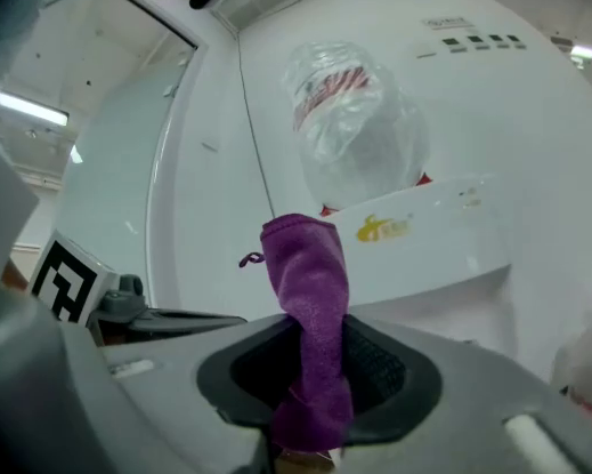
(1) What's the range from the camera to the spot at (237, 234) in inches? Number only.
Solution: 26.3
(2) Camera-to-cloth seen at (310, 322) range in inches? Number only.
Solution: 3.5
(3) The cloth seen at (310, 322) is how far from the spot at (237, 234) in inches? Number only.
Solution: 24.7
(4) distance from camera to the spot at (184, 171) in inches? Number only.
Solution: 24.3
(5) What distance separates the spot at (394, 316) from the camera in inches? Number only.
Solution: 7.0
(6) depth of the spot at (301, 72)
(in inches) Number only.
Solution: 11.6
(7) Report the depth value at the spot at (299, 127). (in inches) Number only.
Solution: 12.3
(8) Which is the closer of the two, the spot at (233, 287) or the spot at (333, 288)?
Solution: spot at (333, 288)
